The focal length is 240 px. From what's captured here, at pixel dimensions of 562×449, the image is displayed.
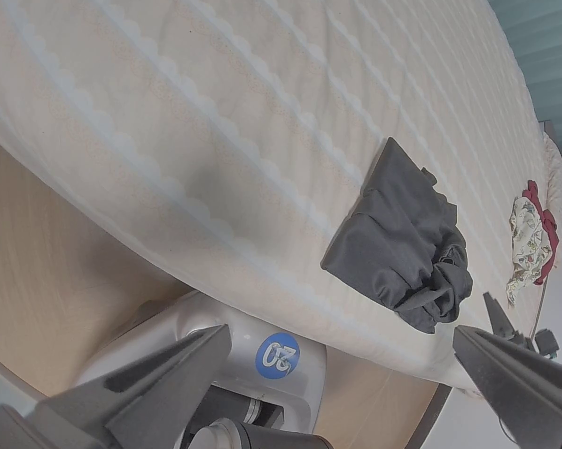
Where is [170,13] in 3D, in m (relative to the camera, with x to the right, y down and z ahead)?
(-0.126, -0.209, 0.196)

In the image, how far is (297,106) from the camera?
260 mm

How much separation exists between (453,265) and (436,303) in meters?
0.071

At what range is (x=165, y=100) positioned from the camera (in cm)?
20.6

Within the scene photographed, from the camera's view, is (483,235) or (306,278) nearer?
(306,278)

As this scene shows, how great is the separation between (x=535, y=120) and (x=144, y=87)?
5.373ft

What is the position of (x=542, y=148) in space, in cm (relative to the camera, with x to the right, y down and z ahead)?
(145.1, -43.6, 83.1)

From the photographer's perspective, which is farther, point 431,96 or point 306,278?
point 431,96

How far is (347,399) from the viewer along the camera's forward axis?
87.2 centimetres

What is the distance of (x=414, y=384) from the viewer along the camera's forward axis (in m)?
1.049

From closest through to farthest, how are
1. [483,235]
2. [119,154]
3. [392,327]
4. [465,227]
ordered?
[119,154]
[392,327]
[465,227]
[483,235]

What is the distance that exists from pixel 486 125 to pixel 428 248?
0.455 meters

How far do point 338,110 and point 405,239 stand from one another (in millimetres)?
199

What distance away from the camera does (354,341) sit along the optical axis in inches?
12.71

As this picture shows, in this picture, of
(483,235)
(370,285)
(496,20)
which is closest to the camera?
(370,285)

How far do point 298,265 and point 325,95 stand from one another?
0.676ft

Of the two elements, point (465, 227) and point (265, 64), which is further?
point (465, 227)

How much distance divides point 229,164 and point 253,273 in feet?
0.362

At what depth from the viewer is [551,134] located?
3.254ft

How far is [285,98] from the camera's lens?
0.254 metres

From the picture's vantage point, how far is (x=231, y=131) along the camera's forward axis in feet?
0.765

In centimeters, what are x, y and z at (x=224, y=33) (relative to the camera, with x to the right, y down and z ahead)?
(-7.0, -20.0, 22.1)

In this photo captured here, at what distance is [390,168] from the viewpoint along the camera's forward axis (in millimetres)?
292
